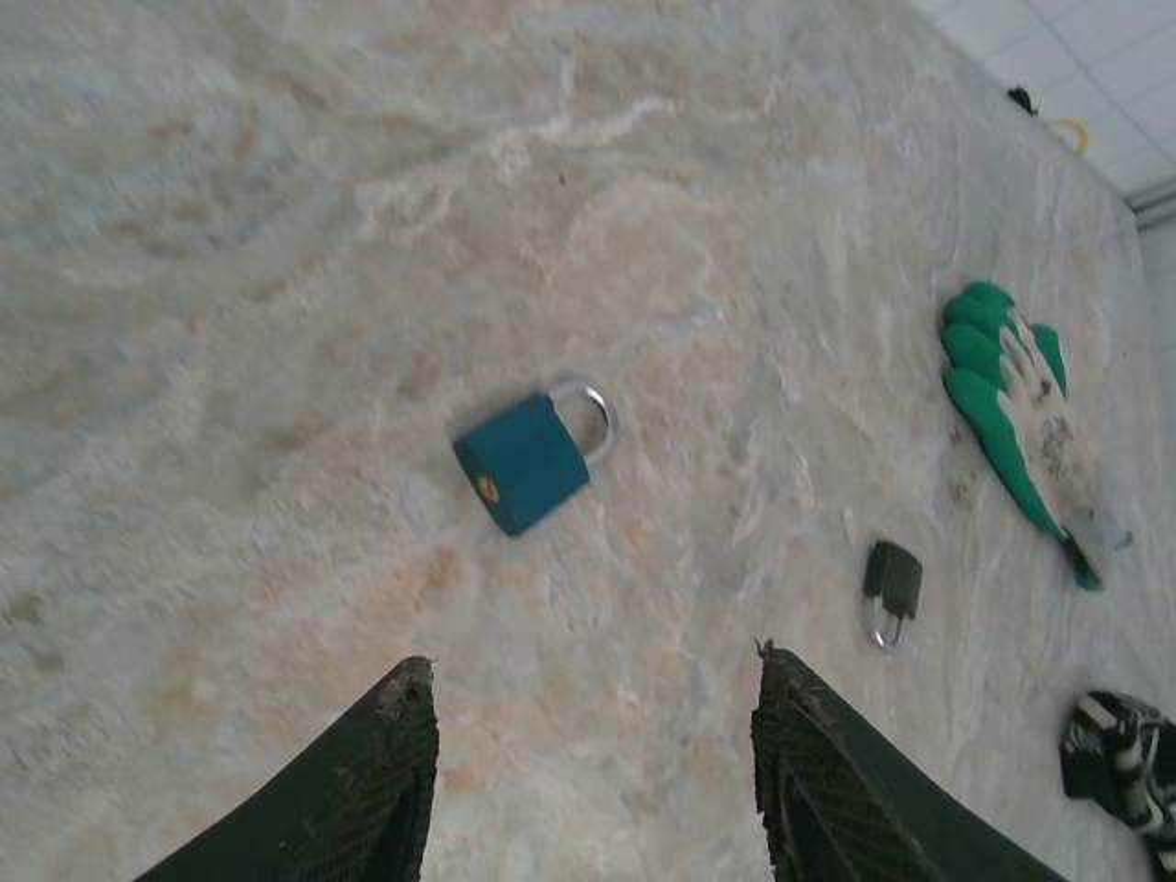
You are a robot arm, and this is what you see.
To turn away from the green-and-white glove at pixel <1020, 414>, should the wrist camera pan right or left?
left
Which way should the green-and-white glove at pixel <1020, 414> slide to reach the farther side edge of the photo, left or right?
left
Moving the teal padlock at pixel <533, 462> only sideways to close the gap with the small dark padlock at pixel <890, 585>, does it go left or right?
right
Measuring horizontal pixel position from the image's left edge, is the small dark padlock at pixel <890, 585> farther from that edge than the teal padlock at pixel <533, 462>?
yes
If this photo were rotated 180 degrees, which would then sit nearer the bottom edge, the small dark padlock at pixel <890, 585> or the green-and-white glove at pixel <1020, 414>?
the green-and-white glove
